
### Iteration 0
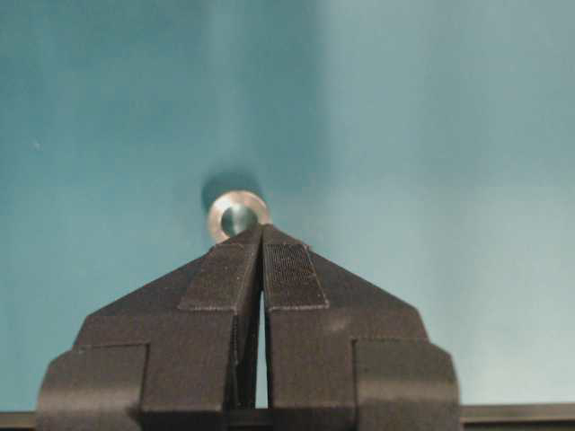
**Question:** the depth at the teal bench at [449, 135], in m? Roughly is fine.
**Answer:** 0.21m

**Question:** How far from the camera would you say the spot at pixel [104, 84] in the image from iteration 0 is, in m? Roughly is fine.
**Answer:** 0.21m

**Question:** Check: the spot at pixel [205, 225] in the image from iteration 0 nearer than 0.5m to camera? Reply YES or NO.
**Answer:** YES


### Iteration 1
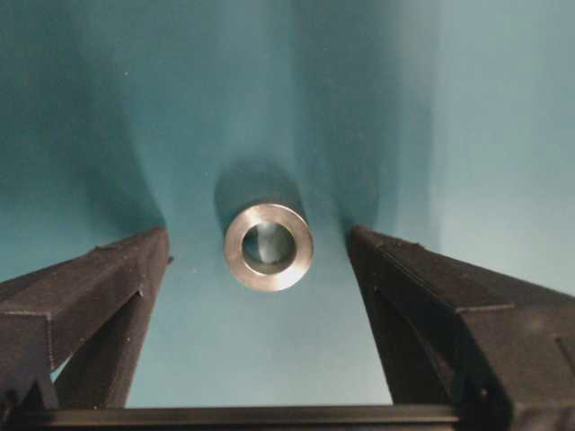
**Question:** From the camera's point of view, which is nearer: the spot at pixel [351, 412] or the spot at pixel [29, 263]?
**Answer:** the spot at pixel [351, 412]

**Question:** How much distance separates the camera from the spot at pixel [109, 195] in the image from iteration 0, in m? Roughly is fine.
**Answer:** 0.22m

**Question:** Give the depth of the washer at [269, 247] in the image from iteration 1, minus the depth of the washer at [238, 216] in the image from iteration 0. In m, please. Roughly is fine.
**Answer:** -0.06m

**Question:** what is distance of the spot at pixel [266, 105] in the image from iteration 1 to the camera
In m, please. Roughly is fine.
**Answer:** 0.14m

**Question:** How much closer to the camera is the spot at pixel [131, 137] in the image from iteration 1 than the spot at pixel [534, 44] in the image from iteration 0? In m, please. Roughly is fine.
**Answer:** 0.06m

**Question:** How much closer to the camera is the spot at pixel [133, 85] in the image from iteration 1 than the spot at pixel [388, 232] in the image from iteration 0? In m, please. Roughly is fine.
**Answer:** 0.08m

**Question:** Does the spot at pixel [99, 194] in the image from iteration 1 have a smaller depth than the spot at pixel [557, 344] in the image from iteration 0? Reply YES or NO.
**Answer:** YES

